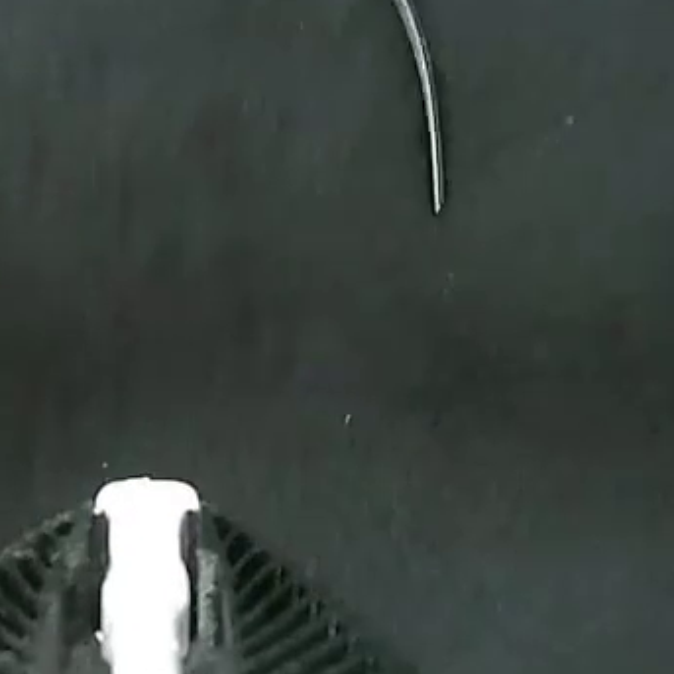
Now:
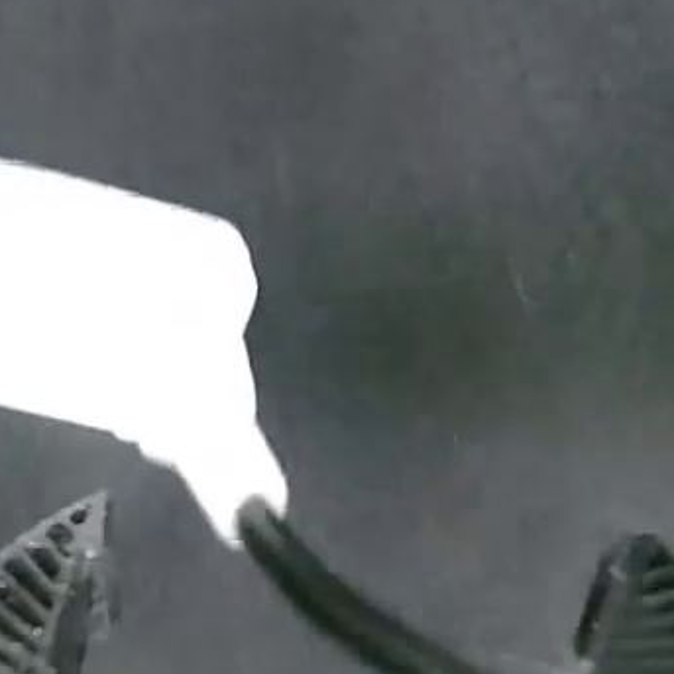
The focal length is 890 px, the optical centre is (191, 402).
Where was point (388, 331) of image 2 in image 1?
[19, 350]
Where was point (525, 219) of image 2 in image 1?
[81, 260]
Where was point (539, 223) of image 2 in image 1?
[91, 261]
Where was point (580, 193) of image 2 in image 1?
[109, 239]
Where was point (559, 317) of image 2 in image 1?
[129, 326]
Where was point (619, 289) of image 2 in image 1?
[161, 302]
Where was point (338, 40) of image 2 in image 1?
out of view
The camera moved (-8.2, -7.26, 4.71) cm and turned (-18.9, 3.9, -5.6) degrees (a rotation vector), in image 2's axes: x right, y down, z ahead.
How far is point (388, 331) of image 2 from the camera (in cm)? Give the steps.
Match in image 1: (19, 350)
Lens distortion: small
With the camera's turn undone = (19, 350) rotated by (18.9, -3.9, 5.6) degrees = (-40, 13)
Disparity in x = -40 - 388 = -428 px
Pixels from centre = -40 - 191 = -231 px
Depth = (focal length * move right - pixels from centre * move ahead) / disparity = (890 * (-8.2) - (-231) * 4.71) / (-428) = (-7298 - (-1088.01)) / (-428) = -6209.99 / (-428) = 14.5 cm
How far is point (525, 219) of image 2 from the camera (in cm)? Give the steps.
Match in image 1: (81, 260)
Lens distortion: small
With the camera's turn undone = (81, 260) rotated by (18.9, -3.9, 5.6) degrees = (33, -89)
Disparity in x = 33 - 525 = -492 px
Pixels from centre = 33 - 191 = -158 px
Depth = (focal length * move right - pixels from centre * move ahead) / disparity = (890 * (-8.2) - (-158) * 4.71) / (-492) = (-7298 - (-744.18)) / (-492) = -6553.82 / (-492) = 13.3 cm
